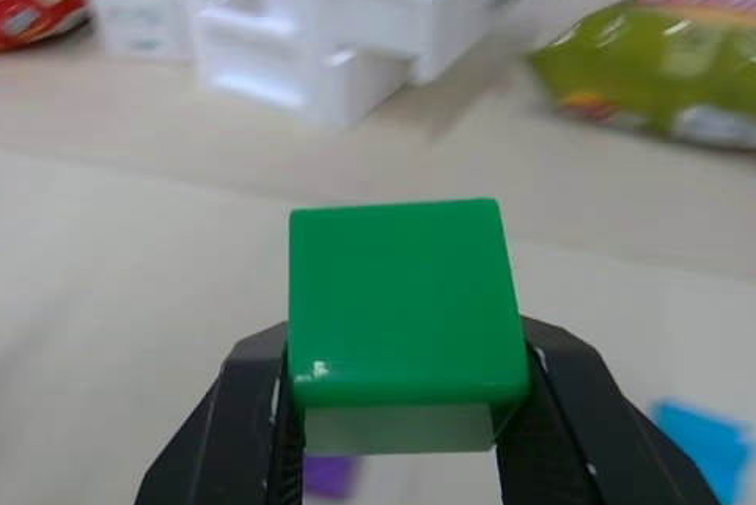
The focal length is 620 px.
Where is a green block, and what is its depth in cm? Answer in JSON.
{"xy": [404, 310], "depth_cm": 8.1}
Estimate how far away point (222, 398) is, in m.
0.07
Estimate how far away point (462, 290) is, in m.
0.08
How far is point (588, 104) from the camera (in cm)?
39.4
